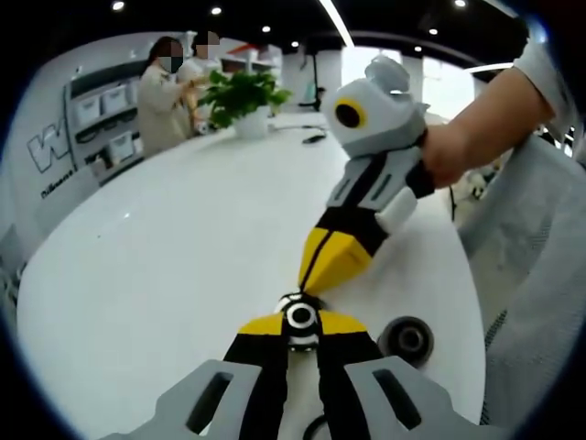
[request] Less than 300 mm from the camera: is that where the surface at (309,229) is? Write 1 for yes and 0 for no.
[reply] 1
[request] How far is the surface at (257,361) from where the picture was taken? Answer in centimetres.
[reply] 6.2 cm
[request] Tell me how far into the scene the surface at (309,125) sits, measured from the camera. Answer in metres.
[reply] 0.873 m
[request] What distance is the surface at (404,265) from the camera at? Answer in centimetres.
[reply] 17.2 cm
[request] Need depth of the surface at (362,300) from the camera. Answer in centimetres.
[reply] 14.8 cm
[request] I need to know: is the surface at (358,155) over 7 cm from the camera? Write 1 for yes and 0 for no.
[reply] 1
